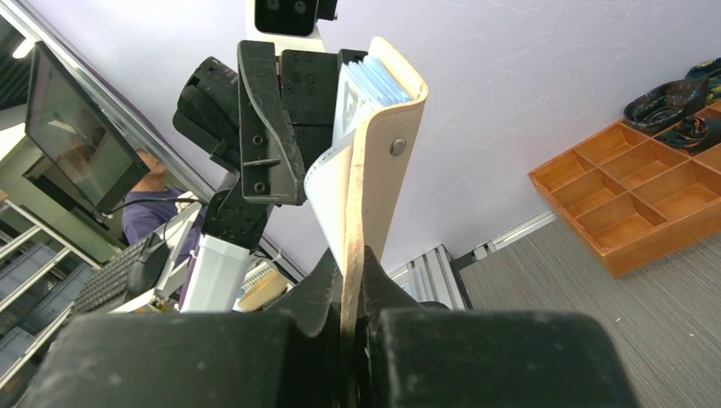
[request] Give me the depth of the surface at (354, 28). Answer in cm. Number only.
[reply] 57.6
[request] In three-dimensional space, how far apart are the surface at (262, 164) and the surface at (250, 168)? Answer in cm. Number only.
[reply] 0.9
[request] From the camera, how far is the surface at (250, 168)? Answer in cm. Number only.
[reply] 22.0
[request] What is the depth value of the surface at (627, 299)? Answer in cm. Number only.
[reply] 46.8
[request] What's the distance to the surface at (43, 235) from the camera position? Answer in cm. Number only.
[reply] 344.1
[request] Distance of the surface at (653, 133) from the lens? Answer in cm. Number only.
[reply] 58.4
